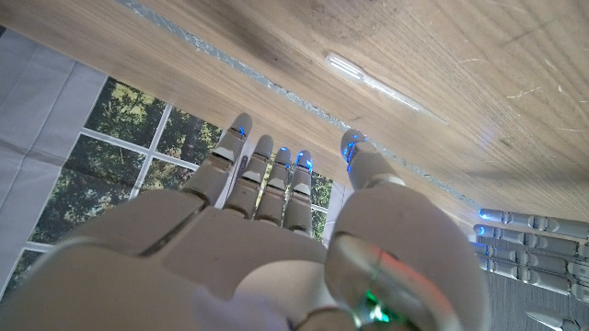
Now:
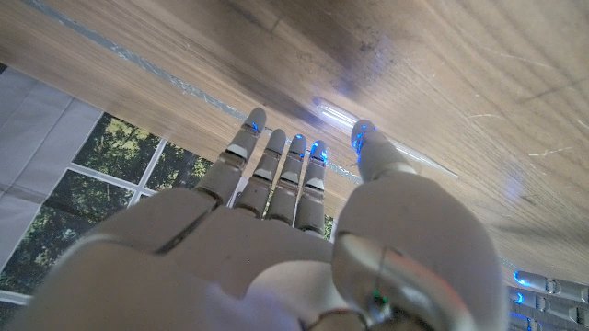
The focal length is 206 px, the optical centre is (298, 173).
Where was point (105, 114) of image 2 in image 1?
[109, 79]
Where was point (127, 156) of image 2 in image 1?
[136, 121]
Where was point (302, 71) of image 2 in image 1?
[314, 22]
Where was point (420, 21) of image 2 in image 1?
out of view
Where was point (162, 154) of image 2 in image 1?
[169, 119]
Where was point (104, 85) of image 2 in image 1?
[112, 46]
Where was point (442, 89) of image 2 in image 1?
[437, 36]
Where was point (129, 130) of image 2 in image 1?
[134, 95]
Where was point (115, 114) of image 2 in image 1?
[120, 78]
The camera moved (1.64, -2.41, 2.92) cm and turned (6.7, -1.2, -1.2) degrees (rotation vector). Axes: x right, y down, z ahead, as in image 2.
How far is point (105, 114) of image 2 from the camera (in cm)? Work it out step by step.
In image 1: (109, 79)
Lens distortion: small, but non-square pixels can throw off triangulation
Estimated depth ≈ 40.6 cm
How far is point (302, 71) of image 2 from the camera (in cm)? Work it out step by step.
In image 1: (314, 22)
Lens distortion: small, but non-square pixels can throw off triangulation
Estimated depth ≈ 15.5 cm
